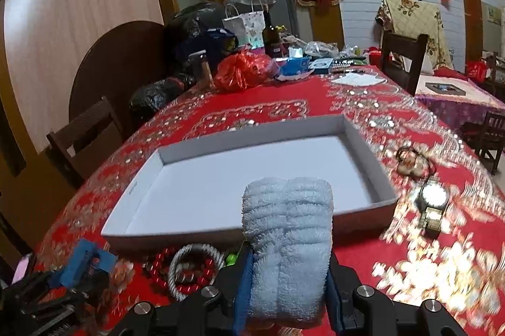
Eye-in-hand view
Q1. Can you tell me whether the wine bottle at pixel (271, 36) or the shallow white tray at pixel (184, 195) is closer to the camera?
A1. the shallow white tray

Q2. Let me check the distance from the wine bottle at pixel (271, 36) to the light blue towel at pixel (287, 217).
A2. about 40.5 inches

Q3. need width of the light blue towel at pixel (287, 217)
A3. about 1.4 inches

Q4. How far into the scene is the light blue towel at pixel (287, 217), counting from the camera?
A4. about 4.3 inches

